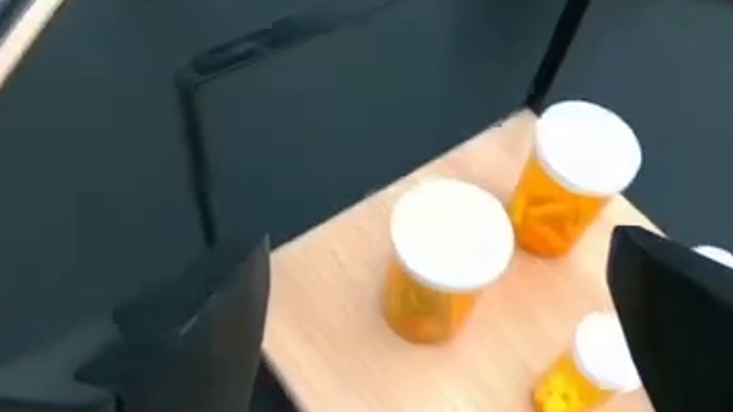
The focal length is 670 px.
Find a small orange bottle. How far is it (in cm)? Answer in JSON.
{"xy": [586, 156], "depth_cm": 27.7}
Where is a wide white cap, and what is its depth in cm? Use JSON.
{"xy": [600, 351], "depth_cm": 22.7}
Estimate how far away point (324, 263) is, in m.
0.304
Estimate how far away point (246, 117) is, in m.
0.411
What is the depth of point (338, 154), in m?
0.402
